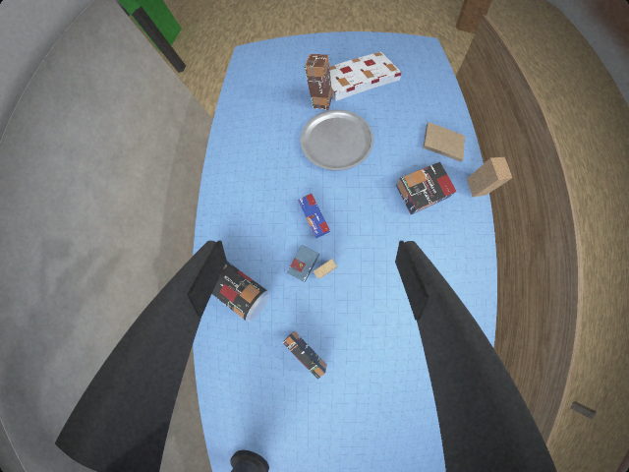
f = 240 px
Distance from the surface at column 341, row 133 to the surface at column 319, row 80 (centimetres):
12.0
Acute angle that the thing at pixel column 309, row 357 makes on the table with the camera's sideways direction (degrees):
47
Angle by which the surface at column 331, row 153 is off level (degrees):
0
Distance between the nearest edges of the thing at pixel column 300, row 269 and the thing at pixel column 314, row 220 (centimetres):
2.3
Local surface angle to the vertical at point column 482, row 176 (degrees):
0
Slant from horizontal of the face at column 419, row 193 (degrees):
0
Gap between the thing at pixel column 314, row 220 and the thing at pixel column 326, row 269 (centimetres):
4.9
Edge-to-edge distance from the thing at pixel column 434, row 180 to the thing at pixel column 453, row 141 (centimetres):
4.1
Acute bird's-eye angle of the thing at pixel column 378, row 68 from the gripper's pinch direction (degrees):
25
